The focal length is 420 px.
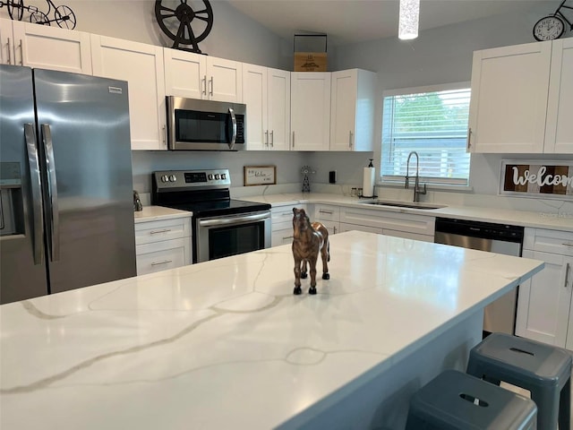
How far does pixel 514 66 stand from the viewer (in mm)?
3131

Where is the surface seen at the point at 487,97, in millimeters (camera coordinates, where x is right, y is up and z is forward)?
(1578, 924, 3277)

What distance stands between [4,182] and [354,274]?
1.81 m

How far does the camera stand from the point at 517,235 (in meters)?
2.93

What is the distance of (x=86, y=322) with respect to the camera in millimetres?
1135

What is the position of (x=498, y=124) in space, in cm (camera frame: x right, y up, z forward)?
(165, 71, 325)

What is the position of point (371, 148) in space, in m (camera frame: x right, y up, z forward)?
(0.90, 0.71, 4.46)

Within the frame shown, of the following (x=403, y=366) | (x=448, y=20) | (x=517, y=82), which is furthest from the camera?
(x=448, y=20)

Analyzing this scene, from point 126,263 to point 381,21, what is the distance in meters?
3.12

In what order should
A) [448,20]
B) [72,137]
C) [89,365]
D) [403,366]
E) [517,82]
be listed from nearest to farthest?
[89,365], [403,366], [72,137], [517,82], [448,20]

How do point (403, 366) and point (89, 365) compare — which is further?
point (403, 366)

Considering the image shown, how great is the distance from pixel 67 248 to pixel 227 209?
1.28 m

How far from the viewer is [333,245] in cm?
210

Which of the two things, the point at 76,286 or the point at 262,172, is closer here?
the point at 76,286

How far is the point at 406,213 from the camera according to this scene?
353 centimetres

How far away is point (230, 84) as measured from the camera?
3746 mm

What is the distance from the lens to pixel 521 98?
10.2 feet

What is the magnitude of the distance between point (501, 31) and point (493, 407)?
3.33 metres

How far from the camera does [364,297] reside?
4.39 ft

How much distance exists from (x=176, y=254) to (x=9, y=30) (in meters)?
1.76

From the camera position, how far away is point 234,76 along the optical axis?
3770 millimetres

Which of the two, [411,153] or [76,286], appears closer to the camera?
[76,286]

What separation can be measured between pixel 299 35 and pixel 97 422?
174 inches
